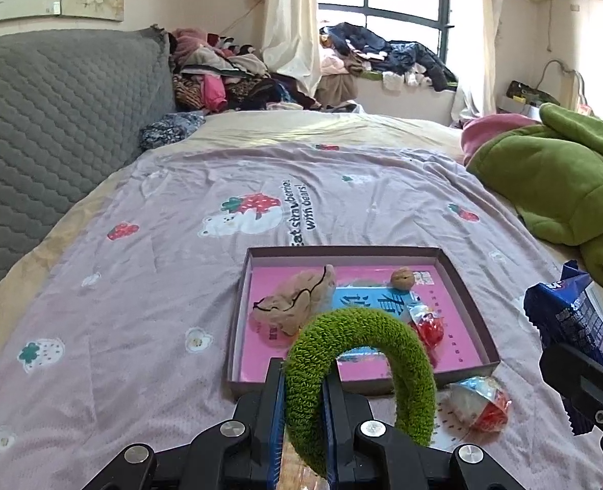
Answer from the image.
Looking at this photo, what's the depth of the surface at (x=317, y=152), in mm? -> 877
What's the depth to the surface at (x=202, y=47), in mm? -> 1576
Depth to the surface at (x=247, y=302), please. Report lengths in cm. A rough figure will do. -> 40
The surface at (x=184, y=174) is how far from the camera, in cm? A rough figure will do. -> 76
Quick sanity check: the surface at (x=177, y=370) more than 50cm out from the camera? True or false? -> False.
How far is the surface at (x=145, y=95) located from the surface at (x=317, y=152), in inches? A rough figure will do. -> 35
